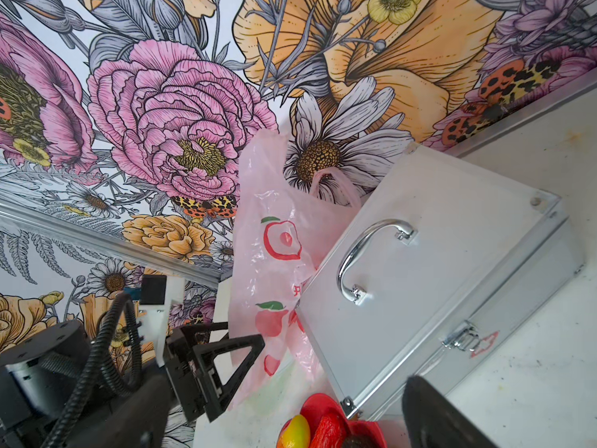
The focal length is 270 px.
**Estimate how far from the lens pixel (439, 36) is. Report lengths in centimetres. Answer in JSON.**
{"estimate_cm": 35.3}

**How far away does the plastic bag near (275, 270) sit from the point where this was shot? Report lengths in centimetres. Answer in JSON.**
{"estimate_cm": 37.3}

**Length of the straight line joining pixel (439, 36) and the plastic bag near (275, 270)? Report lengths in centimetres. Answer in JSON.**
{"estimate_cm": 35.2}

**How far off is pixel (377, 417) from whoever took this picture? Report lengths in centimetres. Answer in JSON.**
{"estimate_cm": 29.1}

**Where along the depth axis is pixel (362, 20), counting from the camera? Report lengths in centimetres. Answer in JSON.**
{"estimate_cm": 33.8}

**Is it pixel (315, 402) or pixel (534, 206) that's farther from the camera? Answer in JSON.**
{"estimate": "pixel (315, 402)"}

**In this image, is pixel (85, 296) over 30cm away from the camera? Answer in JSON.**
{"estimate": true}

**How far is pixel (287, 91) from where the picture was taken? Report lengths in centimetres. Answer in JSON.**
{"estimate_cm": 40.6}

